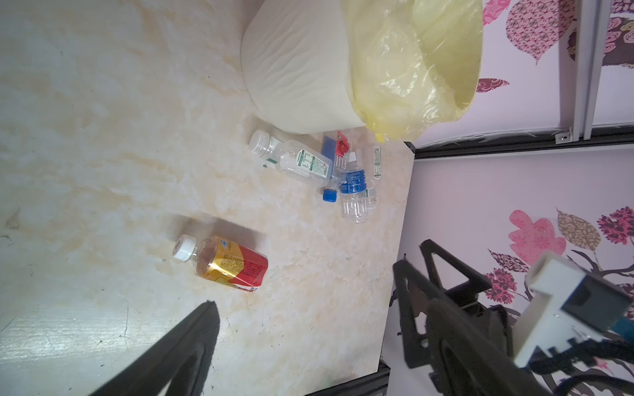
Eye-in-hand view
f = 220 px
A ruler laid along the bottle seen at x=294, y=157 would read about 16.5 centimeters.
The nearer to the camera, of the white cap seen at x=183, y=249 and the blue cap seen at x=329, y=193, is the white cap.
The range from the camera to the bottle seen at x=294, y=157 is 39.8 centimeters.
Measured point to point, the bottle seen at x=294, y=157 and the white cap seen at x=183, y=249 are 21.3 centimeters apart.
